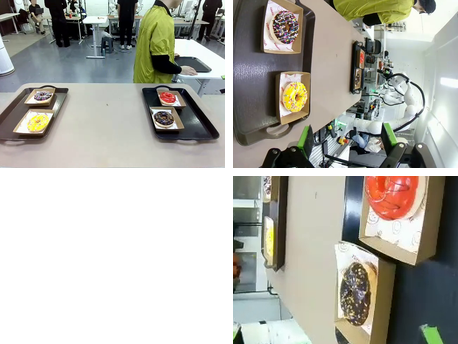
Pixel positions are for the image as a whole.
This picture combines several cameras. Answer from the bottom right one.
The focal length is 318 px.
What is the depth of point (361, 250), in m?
0.442
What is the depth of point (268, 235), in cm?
104.3
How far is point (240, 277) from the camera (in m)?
4.450
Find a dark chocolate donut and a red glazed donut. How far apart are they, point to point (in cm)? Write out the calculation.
Dark chocolate donut: pixel (357, 292), depth ~ 44.9 cm
Red glazed donut: pixel (395, 179), depth ~ 34.5 cm
Gap across the image ~ 14.4 cm
Depth gap = 44.9 - 34.5 = 10.4 cm
Distance = sqrt(gap across the image**2 + depth gap**2) = sqrt(14.4**2 + 10.4**2) = 17.8 cm
